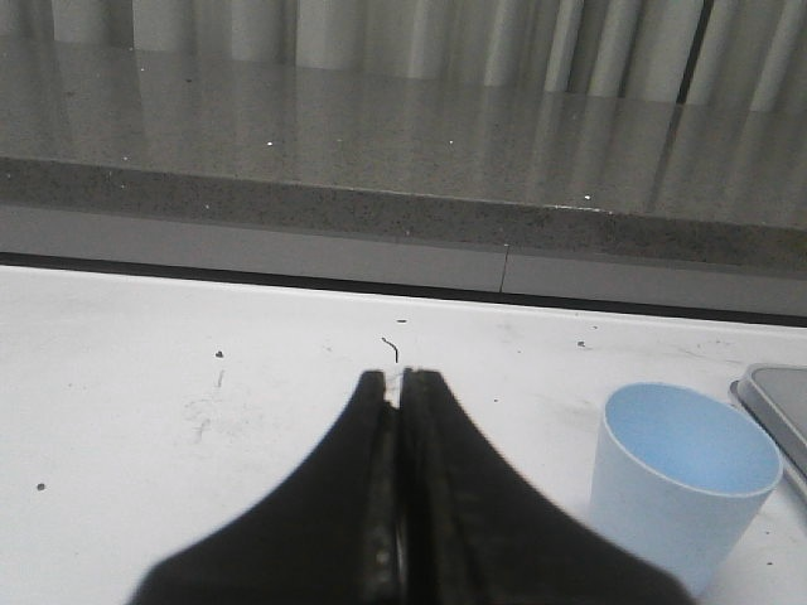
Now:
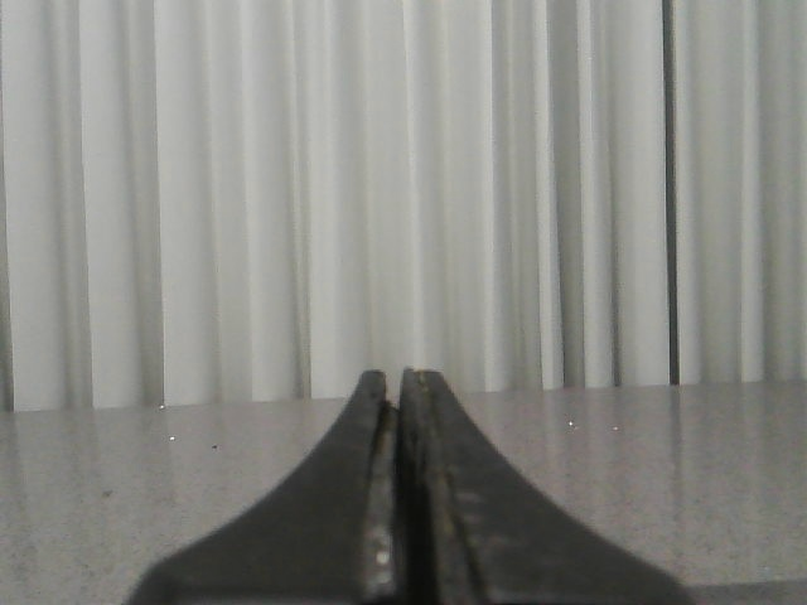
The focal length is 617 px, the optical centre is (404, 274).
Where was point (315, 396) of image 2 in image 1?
[300, 63]
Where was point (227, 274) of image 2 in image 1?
out of view
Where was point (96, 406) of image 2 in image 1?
[57, 37]
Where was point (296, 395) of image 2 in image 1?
[279, 59]
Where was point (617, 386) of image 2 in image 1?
[620, 98]
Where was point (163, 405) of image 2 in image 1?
[132, 47]
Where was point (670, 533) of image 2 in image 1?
[660, 187]
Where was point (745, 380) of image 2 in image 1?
[753, 107]
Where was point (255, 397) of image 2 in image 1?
[234, 54]
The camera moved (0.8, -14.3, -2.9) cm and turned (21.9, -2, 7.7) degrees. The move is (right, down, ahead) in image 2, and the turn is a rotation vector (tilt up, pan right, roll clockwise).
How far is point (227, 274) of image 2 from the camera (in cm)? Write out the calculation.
Match in image 1: out of view, so can't triangulate
Depth ~ 115.4 cm
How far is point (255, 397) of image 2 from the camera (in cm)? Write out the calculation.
Match in image 1: (234, 54)
Lens distortion: small
Without the rotation = (234, 54) rotated by (-21.9, 2, -7.7) degrees = (254, 320)
Disparity in y = 320 - 397 = -77 px
Pixels from centre = 320 - 274 = 46 px
Depth = (focal length * move down - pixels from centre * move ahead) / disparity = (617 * (-14.3) - 46 * (-2.9)) / (-77) = (-8823.1 - (-133.4)) / (-77) = -8689.7 / (-77) = 112.9 cm
